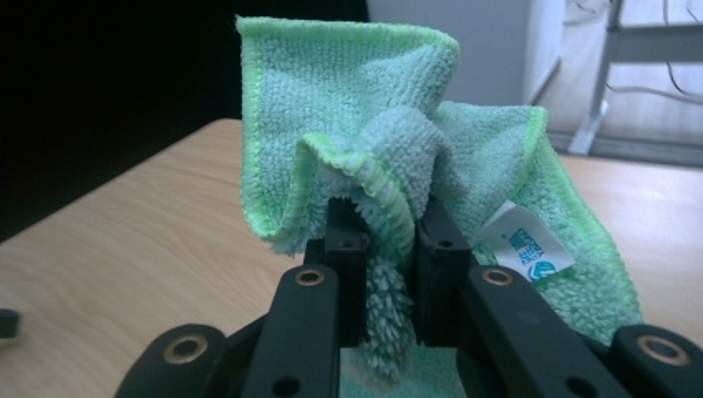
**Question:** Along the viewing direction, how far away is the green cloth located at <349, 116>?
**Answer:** 9.6 cm

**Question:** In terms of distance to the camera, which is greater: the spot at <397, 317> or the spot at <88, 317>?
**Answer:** The spot at <88, 317>

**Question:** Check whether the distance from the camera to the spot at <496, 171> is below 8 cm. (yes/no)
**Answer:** No

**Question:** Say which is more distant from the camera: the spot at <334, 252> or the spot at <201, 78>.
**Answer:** The spot at <201, 78>

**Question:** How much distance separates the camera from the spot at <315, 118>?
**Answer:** 9.7 cm

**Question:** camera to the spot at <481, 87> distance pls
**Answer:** 165.9 cm

